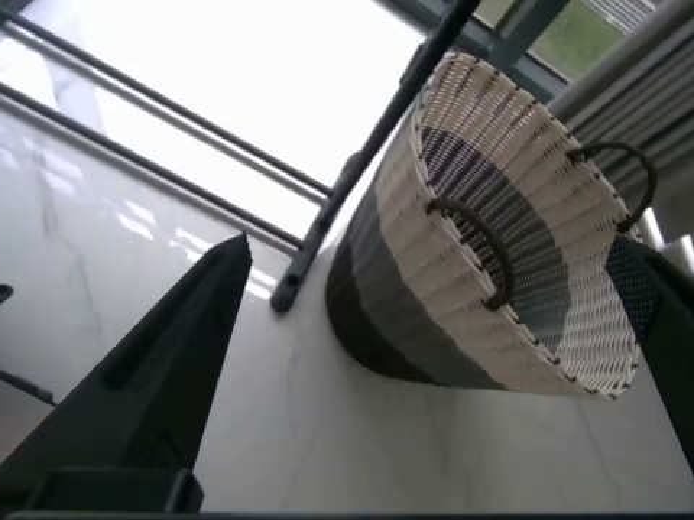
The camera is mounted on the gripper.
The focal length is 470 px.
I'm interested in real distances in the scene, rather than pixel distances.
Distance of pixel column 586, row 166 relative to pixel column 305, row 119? About 64.0 cm.
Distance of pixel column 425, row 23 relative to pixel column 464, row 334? About 105.2 cm.
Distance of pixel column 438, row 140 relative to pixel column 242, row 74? About 51.7 cm.
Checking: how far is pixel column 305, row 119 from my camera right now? About 110.1 cm.
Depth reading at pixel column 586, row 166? About 70.0 cm.
